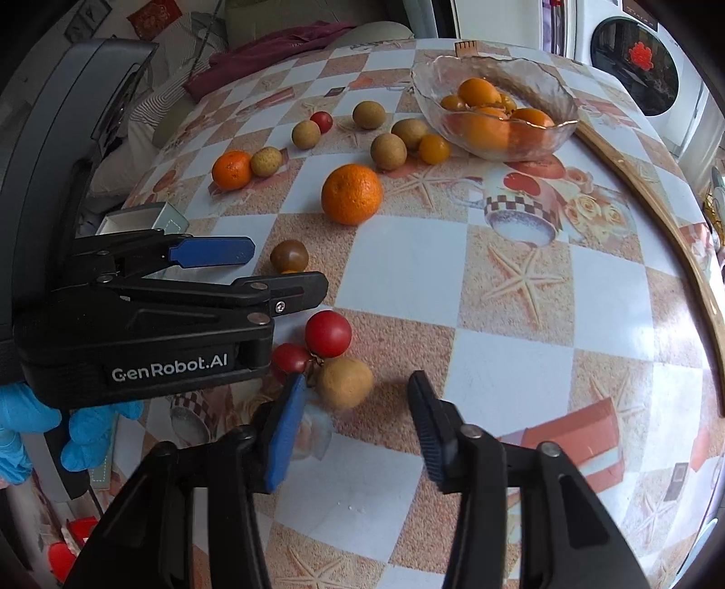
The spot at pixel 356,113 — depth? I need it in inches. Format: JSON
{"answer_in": 7.4}

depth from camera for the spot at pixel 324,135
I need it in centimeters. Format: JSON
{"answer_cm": 21.4}

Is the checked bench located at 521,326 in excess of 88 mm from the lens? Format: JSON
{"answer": true}

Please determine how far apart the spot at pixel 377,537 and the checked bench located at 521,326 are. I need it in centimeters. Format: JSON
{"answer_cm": 12.6}

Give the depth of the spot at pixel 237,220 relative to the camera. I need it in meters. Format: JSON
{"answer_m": 0.202}

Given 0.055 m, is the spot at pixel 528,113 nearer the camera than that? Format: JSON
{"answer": false}

